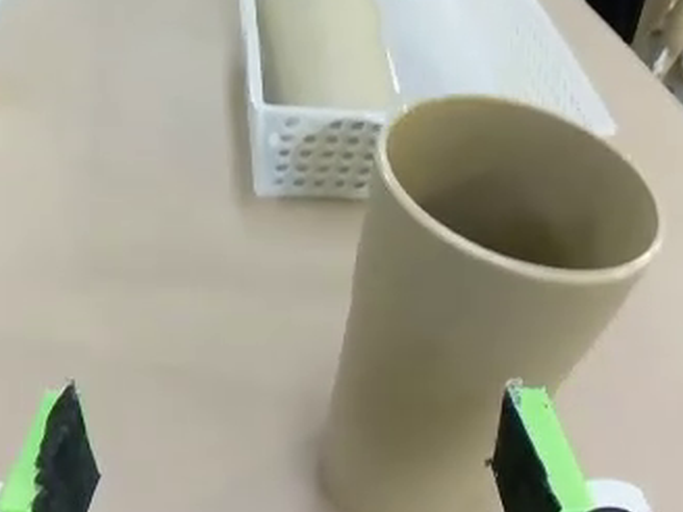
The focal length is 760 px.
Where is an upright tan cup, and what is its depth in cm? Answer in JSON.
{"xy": [488, 306], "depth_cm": 18.3}
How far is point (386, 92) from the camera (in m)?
0.417
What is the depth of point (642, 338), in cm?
38.3
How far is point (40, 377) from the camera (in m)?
0.313
